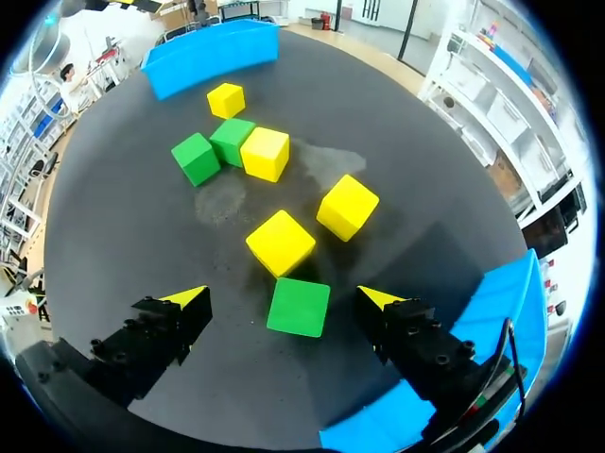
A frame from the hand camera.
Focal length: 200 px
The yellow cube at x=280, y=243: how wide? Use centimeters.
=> 3.1 centimeters
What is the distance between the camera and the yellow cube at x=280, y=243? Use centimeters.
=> 11.2 centimeters
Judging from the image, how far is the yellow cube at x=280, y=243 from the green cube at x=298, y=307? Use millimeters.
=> 37 millimeters
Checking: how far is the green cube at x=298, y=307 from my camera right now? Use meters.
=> 0.096 meters
